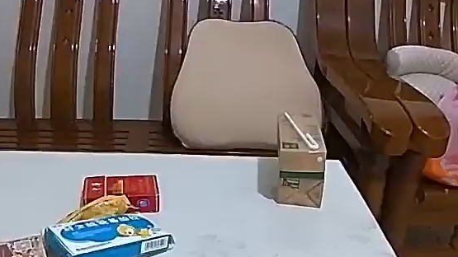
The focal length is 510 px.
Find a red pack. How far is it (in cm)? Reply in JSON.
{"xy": [139, 189], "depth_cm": 58.3}
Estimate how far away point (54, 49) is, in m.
1.444
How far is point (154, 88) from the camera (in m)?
1.588
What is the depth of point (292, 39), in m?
1.424
